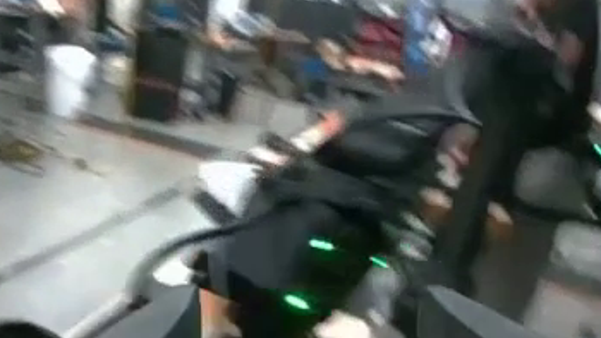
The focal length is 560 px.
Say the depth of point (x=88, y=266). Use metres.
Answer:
2.63
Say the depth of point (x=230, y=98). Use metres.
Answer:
5.64
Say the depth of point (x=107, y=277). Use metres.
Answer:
2.57
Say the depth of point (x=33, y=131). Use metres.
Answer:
4.67
